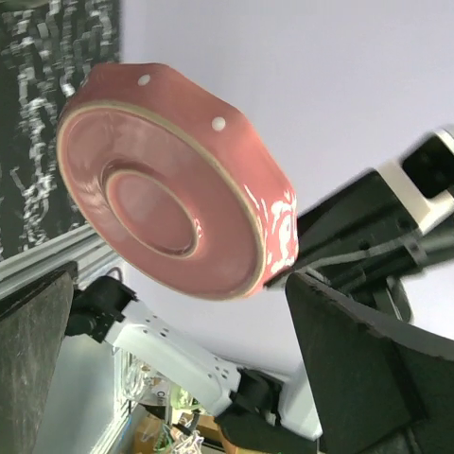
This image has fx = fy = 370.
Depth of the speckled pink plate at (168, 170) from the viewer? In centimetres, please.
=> Around 21.0 cm.
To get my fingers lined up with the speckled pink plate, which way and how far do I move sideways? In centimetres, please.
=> Left 0.8 cm.
